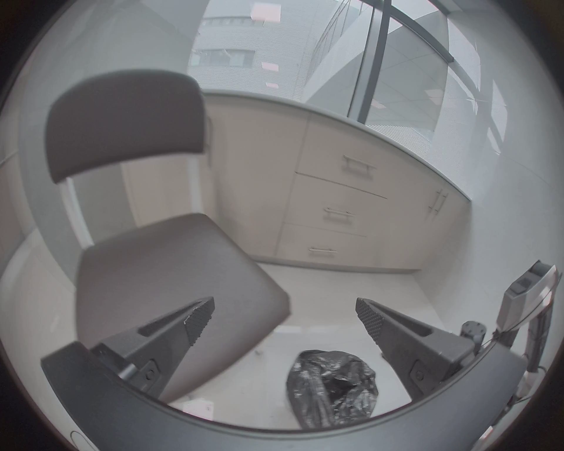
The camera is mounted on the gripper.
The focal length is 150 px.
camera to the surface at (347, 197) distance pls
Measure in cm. Somewhere near 60.8 cm.
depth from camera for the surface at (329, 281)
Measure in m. 0.870 m.
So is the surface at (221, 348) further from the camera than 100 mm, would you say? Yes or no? Yes
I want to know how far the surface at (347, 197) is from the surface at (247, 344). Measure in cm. About 61.1 cm, straight-line.
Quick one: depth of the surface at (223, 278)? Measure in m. The depth is 0.248 m.
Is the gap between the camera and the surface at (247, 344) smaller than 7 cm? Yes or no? No
